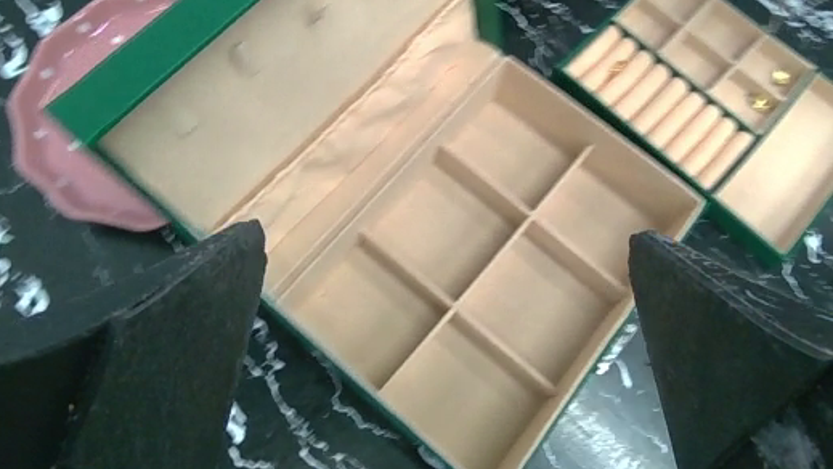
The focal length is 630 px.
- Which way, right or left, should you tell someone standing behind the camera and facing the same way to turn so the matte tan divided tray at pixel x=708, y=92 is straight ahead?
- right
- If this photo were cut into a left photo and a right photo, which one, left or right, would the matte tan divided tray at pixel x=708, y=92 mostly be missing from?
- left
